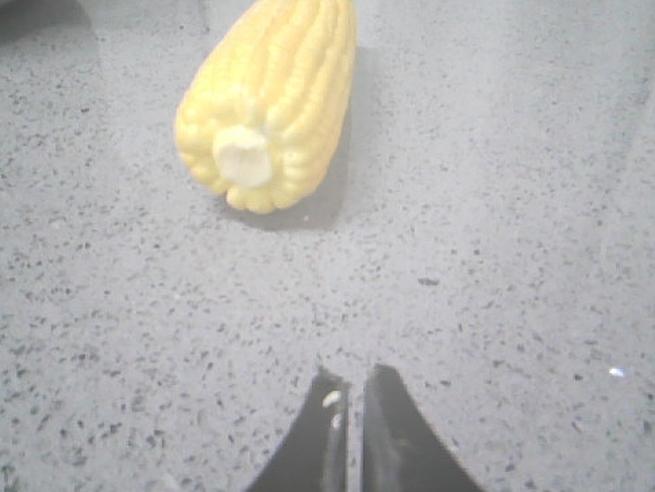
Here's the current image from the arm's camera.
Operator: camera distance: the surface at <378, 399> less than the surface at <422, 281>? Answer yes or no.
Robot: Yes.
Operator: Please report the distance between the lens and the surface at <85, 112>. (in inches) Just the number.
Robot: 10.8
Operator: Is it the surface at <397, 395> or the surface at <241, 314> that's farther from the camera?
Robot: surface at <241, 314>
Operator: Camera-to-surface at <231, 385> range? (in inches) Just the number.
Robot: 6.5
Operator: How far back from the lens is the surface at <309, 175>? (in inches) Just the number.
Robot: 8.0
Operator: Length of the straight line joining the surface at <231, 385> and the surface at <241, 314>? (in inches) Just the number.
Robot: 1.0
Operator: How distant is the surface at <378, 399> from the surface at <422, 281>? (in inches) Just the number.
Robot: 3.9
